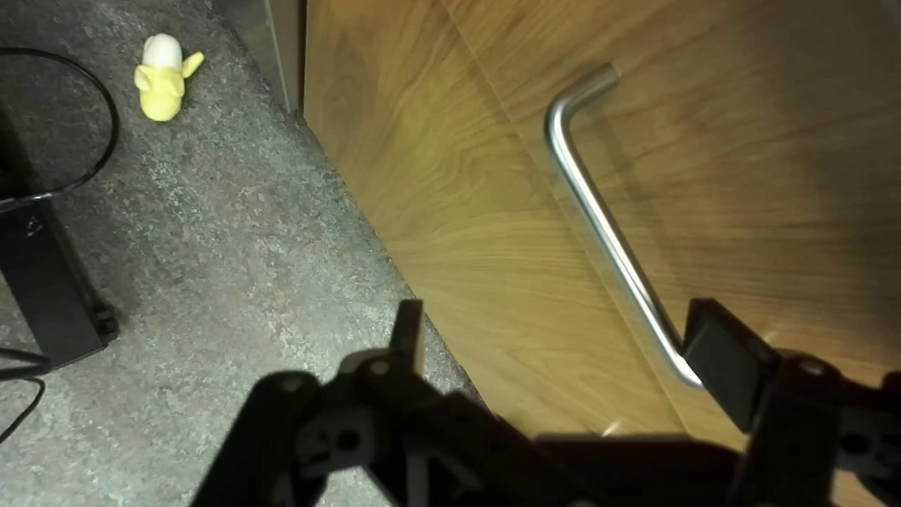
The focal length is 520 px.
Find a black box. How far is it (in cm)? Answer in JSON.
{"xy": [53, 282], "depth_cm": 65.3}
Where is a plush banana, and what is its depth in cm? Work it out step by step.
Pixel: (161, 85)
Edge pixels: (144, 114), (178, 41)
Size in pixels = √((178 − 144)² + (114 − 41)²) = 81 px
Physical size ≈ 11.5 cm
Distance = focal length × physical size ÷ size in pixels = 520 × 11.5 ÷ 81 = 73.8 cm
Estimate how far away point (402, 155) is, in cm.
41.5
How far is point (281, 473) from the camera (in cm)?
8.6
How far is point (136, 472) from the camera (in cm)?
73.2
